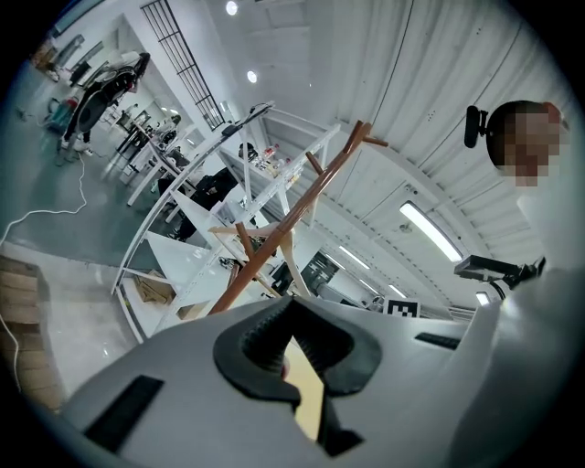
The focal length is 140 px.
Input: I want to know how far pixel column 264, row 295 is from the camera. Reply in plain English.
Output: The distance from the camera to pixel column 264, row 295 is 3149 mm.
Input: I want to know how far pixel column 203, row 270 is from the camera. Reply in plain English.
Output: The distance from the camera to pixel column 203, row 270 is 524 mm.
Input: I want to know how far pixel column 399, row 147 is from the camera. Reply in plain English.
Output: The distance from the camera to pixel column 399, row 147 is 1172 mm.
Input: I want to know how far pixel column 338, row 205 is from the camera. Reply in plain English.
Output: The distance from the camera to pixel column 338, row 205 is 3191 mm.
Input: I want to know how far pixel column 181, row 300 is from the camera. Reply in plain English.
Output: The distance from the camera to pixel column 181, row 300 is 484 mm.
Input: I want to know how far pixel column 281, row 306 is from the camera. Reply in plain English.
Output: The distance from the camera to pixel column 281, row 306 is 92 mm.
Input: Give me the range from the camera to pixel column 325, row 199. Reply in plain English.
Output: The distance from the camera to pixel column 325, row 199 is 3261 mm.
